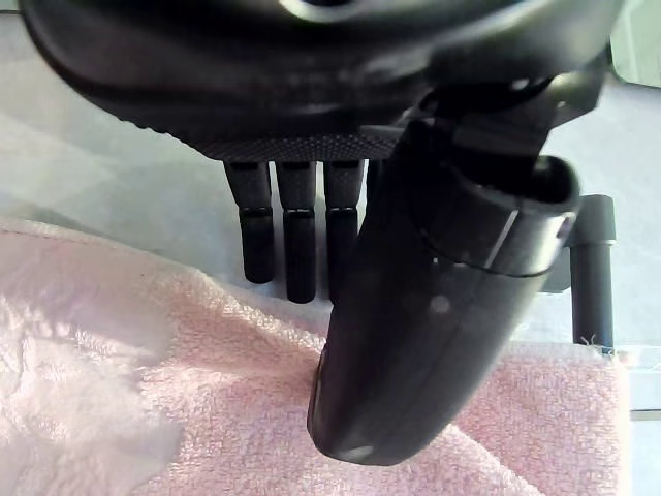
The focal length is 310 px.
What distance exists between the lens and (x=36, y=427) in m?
0.134

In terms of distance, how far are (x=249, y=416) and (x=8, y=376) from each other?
0.118 metres

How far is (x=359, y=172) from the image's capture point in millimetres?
126

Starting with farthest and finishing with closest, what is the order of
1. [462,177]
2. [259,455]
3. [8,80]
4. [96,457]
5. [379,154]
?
[8,80]
[96,457]
[259,455]
[379,154]
[462,177]

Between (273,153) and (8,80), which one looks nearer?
(273,153)

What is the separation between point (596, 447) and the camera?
10.0cm

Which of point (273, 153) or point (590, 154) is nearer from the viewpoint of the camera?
point (273, 153)

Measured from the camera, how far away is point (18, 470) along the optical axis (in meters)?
0.130

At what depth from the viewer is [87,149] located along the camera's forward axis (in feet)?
0.553

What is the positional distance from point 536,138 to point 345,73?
1.26 inches

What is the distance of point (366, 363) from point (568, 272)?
0.118m

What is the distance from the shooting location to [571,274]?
0.133m

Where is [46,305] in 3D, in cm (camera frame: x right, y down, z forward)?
(-13.7, 2.1, 14.3)

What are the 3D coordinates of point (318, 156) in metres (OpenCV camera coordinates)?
(-0.007, -0.026, 0.077)

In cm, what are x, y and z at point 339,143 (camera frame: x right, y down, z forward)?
(-0.1, -2.5, 6.8)

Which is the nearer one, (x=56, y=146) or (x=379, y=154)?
(x=379, y=154)

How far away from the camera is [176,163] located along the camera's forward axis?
175mm

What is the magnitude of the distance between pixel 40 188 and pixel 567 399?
0.833ft

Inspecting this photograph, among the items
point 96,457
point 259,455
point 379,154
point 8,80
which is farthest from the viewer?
point 8,80

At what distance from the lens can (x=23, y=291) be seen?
0.143 meters

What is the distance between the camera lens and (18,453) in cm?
13.1

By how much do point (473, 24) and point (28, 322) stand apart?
0.198 meters

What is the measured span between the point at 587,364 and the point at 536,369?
18 mm
